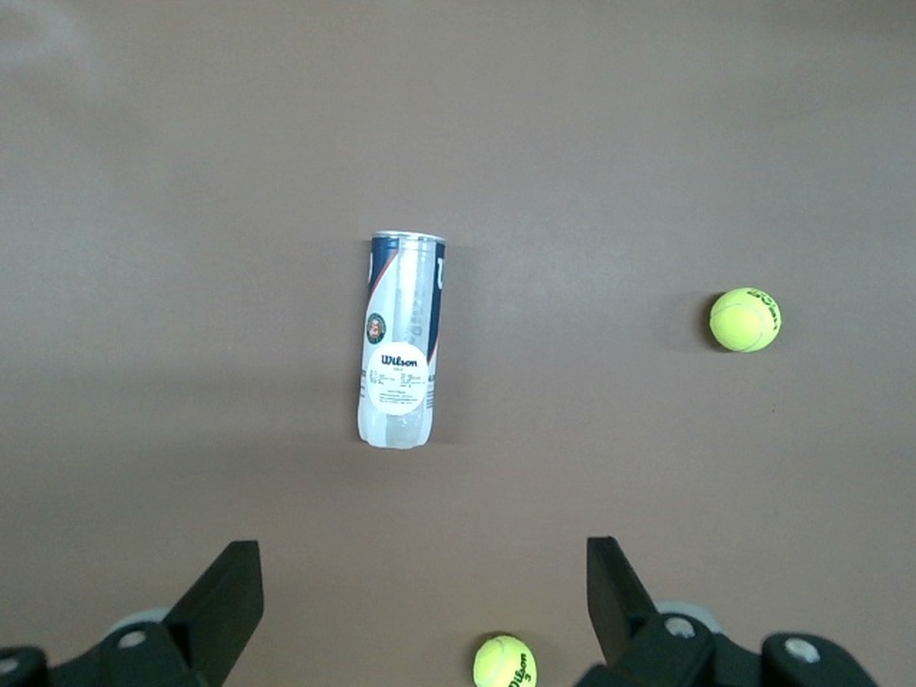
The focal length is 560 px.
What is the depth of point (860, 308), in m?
0.608
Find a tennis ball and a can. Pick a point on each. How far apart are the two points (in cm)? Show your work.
Tennis ball: at (746, 321), depth ≈ 55.1 cm
Can: at (405, 261), depth ≈ 52.3 cm
Gap in the image plane ≈ 34.2 cm
Depth gap = 55.1 - 52.3 = 2.8 cm
Distance = sqrt(gap in the image plane^2 + depth gap^2) = sqrt(34.2^2 + 2.8^2) = 34.3 cm
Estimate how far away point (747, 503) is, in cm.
62.2
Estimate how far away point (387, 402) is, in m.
0.536
